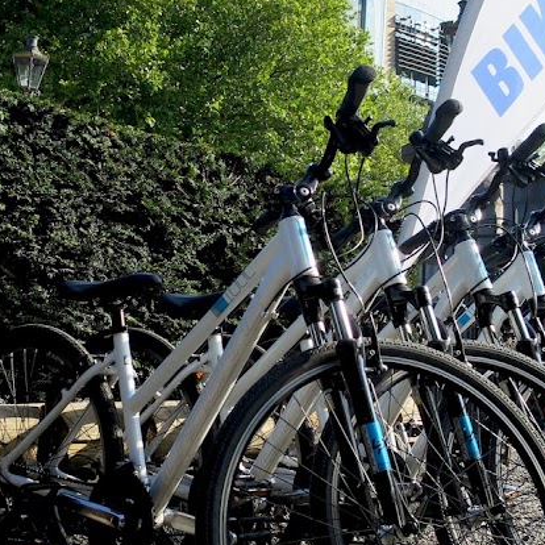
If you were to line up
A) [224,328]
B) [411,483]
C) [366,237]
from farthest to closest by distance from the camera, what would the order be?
[224,328], [366,237], [411,483]

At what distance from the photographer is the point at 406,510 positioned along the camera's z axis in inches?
87.0

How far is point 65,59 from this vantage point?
19.2 m

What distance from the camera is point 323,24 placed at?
22.2 metres

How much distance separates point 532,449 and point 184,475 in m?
1.05

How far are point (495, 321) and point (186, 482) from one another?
1.28m

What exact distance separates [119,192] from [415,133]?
2443mm

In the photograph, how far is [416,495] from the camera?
2278 mm

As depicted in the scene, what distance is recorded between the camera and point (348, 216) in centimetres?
577

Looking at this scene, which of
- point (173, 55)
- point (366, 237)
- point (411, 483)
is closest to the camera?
point (411, 483)

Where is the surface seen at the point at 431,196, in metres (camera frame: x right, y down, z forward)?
(0.99, -0.48, 6.07)

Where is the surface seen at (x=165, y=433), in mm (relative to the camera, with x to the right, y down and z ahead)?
(-333, 500, 3029)

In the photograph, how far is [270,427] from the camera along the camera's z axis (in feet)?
8.87

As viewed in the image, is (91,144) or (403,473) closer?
(403,473)

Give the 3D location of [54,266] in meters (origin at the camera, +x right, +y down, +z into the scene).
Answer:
(-1.06, -0.03, 4.72)

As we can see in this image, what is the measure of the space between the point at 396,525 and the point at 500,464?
33 cm

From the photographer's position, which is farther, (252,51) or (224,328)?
(252,51)

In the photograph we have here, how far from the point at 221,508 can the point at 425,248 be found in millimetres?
1144

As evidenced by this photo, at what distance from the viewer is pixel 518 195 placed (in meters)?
15.6

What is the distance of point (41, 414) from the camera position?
11.2 ft

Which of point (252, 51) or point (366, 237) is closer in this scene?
point (366, 237)

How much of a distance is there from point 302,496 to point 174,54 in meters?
18.4

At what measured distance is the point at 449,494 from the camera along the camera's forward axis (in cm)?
235
